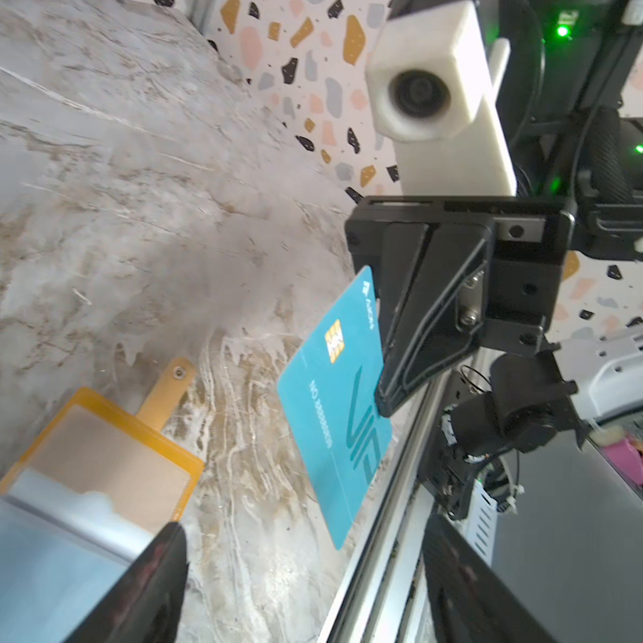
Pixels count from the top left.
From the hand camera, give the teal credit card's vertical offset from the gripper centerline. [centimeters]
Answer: up 2.4
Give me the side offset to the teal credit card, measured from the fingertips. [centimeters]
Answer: right 0.8
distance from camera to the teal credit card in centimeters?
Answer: 11.2
